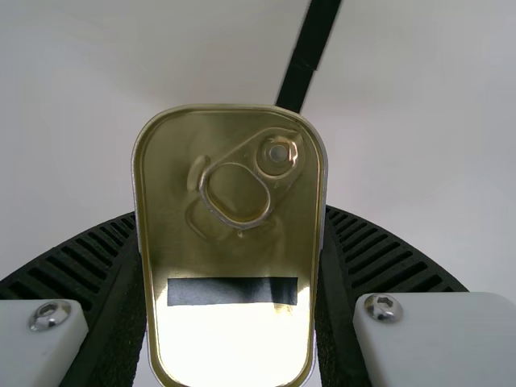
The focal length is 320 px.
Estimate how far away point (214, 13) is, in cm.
20.4
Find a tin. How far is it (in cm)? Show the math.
Position in the image: (235, 249)
Edges: (139, 245), (322, 245)
Size in the image = 322 - 139 = 183 px
Real size: about 5.3 cm
Distance = focal length * real size / size in the image = 320 * 5.3 / 183 = 9.3 cm
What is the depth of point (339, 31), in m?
0.208
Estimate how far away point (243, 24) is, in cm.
20.5
